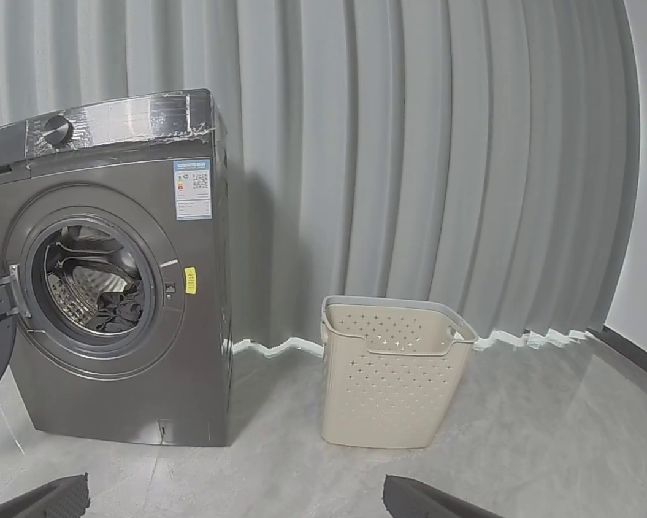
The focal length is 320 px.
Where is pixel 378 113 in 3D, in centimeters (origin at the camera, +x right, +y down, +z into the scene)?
(21.3, -52.3, 115.9)

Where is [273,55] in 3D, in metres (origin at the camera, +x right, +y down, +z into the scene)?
(-0.130, -0.697, 1.018)

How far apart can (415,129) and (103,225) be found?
1108 mm

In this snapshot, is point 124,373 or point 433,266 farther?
point 433,266

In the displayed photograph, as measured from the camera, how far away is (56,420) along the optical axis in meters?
0.584

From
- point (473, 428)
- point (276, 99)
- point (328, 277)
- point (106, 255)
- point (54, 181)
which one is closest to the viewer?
point (54, 181)

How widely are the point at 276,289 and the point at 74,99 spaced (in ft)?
3.499

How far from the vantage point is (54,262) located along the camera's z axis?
2.424 feet

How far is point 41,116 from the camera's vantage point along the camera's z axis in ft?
1.470

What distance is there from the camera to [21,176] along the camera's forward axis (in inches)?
17.84

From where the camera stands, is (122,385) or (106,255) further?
(106,255)

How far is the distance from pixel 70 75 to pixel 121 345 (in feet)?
3.406

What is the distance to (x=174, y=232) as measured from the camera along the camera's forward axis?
56.3 cm

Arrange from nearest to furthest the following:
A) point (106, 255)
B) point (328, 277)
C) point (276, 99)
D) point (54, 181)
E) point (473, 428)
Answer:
1. point (54, 181)
2. point (106, 255)
3. point (473, 428)
4. point (276, 99)
5. point (328, 277)

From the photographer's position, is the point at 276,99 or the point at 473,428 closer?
the point at 473,428

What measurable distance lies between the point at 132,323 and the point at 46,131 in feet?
1.617

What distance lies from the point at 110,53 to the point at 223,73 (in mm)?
414

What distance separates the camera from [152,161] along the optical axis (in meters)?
0.522

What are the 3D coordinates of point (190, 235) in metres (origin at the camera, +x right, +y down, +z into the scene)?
(-0.246, -0.051, 0.570)

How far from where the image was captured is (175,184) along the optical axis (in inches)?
21.35

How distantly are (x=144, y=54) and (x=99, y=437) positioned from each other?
1.248m

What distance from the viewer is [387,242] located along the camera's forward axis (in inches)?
51.08

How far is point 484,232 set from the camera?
4.584 ft
